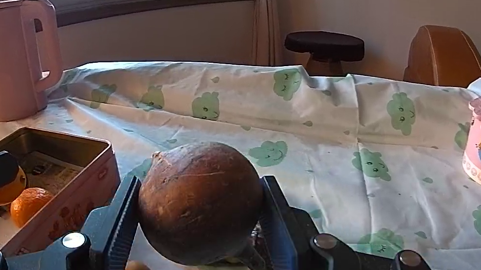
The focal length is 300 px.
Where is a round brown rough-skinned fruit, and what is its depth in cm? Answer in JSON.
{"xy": [199, 194], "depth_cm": 9.0}
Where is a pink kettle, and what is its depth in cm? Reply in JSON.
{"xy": [16, 56], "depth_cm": 45.1}
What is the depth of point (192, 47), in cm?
188.7
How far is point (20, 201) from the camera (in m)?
0.218
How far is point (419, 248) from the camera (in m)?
0.172
